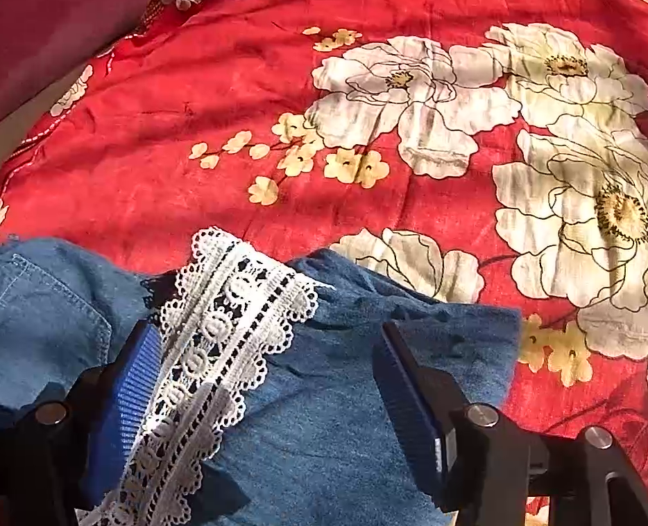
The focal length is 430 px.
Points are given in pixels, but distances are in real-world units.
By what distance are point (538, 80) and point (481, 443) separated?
1.024 ft

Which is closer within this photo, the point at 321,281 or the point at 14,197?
the point at 321,281

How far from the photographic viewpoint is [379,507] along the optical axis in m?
0.154

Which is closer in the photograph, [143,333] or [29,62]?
[143,333]

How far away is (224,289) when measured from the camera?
0.639 feet

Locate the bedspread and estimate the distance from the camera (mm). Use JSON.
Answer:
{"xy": [477, 114], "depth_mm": 278}

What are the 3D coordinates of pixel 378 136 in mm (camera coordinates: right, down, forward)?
(39, -86, 284)

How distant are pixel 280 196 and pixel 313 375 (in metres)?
0.130

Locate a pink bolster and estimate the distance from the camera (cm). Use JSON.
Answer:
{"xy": [62, 45], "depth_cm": 48.7}

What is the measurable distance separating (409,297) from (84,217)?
0.864 ft

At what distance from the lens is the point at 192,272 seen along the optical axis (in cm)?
20.3

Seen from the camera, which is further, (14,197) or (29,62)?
(29,62)

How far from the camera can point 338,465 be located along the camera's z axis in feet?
0.542

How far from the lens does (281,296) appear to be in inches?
7.64

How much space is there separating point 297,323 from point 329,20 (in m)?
0.336

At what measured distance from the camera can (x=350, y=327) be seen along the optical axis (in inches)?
7.62

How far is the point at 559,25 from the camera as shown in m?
0.322

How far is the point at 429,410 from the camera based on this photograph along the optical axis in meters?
0.084

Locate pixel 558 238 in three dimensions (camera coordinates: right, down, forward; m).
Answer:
(0.137, -0.011, 0.219)
